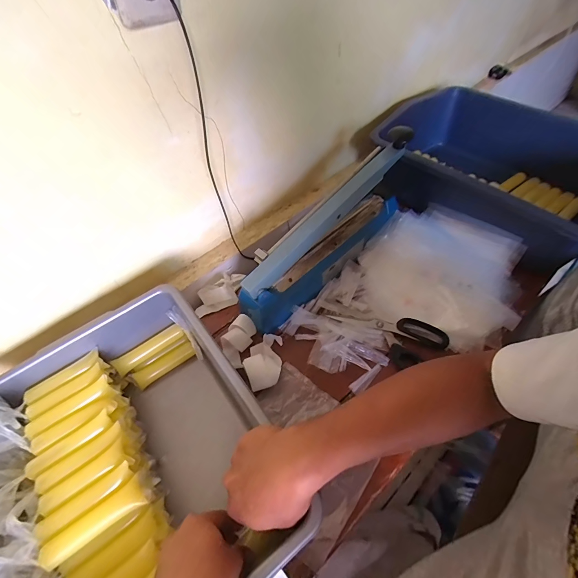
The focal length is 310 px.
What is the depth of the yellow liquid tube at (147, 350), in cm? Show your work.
Endpoints: (115, 370), (183, 330)
Physical size ~ 13.2 cm
Size in pixels = sqrt((183 - 115)**2 + (370 - 330)**2) = 79 px
Distance from the camera = focal length * physical size / size in pixels = 310 * 13.2 / 79 = 51.8 cm
